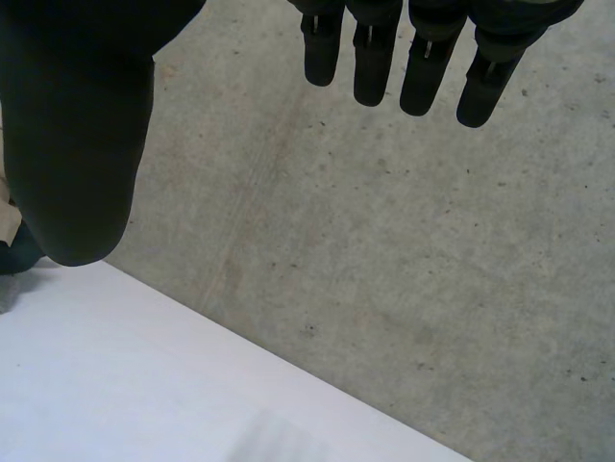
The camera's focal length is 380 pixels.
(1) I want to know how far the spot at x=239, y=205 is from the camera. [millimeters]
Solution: 723
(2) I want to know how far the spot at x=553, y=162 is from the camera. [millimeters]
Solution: 609
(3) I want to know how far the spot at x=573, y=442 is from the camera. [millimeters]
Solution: 610
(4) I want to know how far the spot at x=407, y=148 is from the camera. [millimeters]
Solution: 657
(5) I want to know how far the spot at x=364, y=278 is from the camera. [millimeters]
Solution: 676
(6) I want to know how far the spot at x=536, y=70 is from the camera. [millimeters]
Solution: 612
